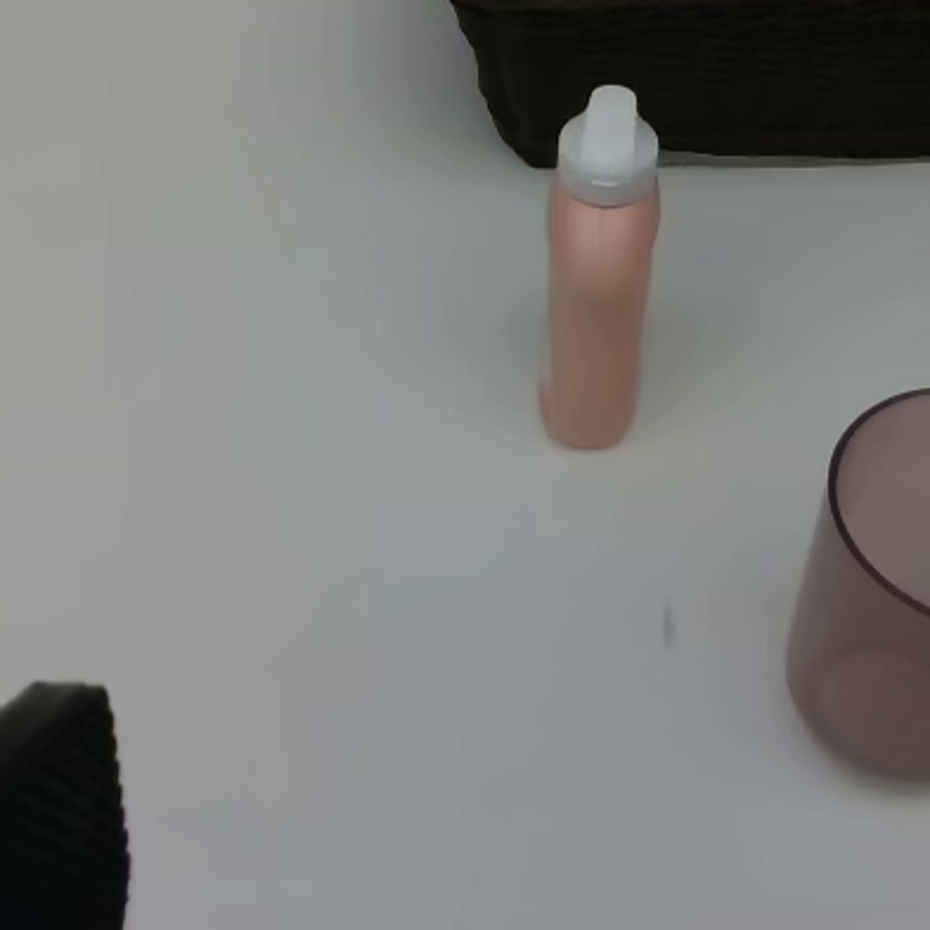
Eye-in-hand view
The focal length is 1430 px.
The pink bottle at column 599, row 292 sits on which side of the fingers, left or right? Use a full sentence.
To grasp the pink bottle at column 599, row 292, the jaws have to slide right.
How far past the fingertips, in the pointing direction, is the pink bottle at column 599, row 292 (centimetres)? Use a full sentence.
Projected onto the approach axis, the distance from the fingertips to the pink bottle at column 599, row 292 comes to 28.8 cm.
